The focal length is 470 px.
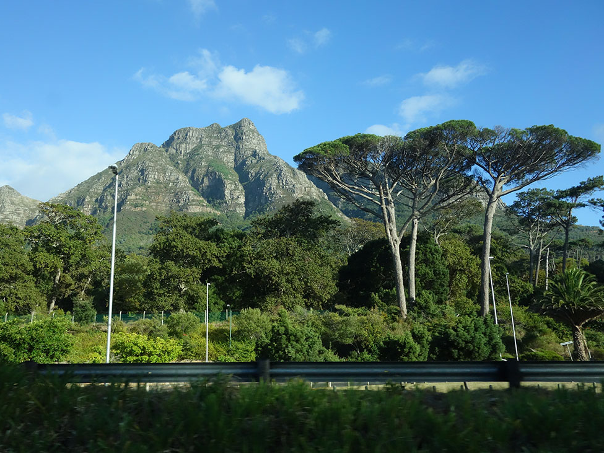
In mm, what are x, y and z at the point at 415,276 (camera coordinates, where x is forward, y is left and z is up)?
(45787, -11002, -4813)

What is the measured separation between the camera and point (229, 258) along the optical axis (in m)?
51.2

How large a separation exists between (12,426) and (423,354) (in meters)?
27.5

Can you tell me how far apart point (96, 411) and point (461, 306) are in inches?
1730

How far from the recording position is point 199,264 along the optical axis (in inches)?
1937

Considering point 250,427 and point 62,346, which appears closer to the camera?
point 250,427

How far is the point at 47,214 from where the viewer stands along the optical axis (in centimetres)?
5208

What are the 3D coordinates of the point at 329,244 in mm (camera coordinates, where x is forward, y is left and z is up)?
(52252, -3022, -1994)

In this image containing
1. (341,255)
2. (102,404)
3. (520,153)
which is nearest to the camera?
(102,404)

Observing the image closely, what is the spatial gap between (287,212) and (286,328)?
25.7 metres

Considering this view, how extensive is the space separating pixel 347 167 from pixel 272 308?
45.7ft

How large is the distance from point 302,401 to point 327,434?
22.7 inches

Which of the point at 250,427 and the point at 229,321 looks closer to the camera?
the point at 250,427

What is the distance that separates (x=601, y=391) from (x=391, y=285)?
41.3 meters

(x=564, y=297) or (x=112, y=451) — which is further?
(x=564, y=297)

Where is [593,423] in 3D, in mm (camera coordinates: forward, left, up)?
(3849, -2374, -1607)

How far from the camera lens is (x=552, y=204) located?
5667 centimetres

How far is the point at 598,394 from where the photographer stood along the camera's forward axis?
441 cm

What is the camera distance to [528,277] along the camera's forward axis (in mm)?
70769

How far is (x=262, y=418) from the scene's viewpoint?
3.87 meters

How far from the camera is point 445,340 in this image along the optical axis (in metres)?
29.3

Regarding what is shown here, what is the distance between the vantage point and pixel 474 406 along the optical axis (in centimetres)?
428

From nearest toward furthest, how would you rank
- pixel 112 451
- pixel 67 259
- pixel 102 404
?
pixel 112 451, pixel 102 404, pixel 67 259
